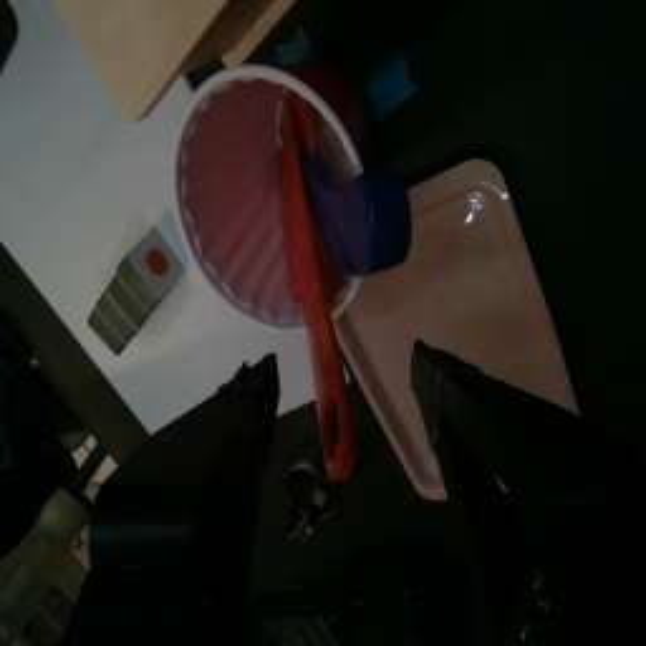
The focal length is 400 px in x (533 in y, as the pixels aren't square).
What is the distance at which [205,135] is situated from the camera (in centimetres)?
18.9

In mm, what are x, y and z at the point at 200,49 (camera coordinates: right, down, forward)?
(-51, -84, 161)

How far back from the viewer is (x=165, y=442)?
0.087 meters

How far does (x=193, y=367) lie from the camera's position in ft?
1.320

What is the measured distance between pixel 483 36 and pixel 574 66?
51 millimetres

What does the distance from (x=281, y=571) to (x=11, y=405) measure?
1.244 ft

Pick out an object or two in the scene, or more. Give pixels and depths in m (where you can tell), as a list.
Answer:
- pink tray (480, 278): 0.286 m
- red cup (253, 203): 0.240 m
- blue knife (374, 215)
- red knife (316, 293): 0.165 m

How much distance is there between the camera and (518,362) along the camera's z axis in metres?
0.305

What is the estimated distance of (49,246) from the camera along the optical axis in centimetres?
38.6

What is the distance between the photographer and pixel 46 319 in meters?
0.439

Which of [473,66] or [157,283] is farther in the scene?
[157,283]

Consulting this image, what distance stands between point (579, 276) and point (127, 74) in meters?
0.280

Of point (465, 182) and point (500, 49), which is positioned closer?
point (500, 49)

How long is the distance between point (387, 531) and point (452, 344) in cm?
20.3

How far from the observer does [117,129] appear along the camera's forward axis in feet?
1.013

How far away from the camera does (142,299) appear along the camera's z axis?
1.057ft

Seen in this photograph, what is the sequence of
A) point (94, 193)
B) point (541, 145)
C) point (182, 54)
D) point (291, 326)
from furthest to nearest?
point (94, 193)
point (541, 145)
point (291, 326)
point (182, 54)

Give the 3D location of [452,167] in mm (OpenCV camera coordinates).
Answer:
(83, -76, 256)
